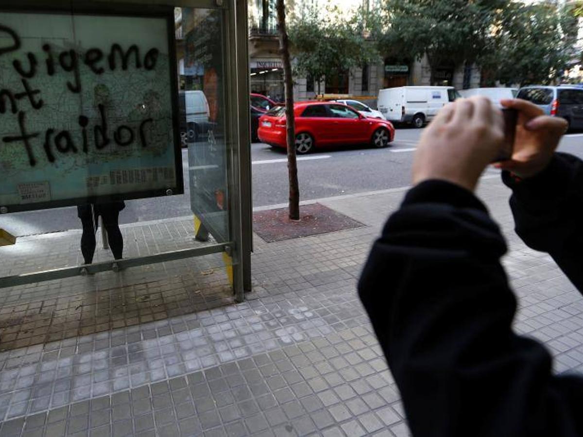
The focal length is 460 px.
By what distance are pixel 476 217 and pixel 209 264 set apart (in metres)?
3.99

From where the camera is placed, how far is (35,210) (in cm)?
354

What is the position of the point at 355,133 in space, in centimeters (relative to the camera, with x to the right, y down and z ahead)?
(193, -256, 1389)

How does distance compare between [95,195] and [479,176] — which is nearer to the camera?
[479,176]

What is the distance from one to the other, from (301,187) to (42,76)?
241 inches

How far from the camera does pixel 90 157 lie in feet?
11.9

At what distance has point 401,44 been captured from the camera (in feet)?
90.5

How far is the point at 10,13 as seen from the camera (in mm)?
3135

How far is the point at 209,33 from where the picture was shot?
3905 mm

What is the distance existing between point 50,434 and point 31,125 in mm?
2154

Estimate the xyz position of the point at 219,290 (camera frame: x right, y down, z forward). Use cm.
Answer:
(-67, 67, 431)

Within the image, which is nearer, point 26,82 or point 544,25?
point 26,82

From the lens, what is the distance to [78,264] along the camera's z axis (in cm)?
452

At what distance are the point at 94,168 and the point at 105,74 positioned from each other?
74cm

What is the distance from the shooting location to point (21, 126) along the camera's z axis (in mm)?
3355

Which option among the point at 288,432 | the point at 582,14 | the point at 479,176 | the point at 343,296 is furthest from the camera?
the point at 582,14

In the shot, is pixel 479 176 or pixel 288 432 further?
pixel 288 432

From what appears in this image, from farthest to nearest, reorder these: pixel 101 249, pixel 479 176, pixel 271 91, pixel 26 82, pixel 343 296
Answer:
pixel 271 91 → pixel 101 249 → pixel 343 296 → pixel 26 82 → pixel 479 176

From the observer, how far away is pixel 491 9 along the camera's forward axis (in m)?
26.0

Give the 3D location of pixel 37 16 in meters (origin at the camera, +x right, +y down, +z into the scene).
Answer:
(-1.78, -1.41, 3.21)

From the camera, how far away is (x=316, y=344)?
3393 mm

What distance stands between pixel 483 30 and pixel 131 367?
2881 centimetres

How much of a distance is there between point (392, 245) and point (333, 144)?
1330cm
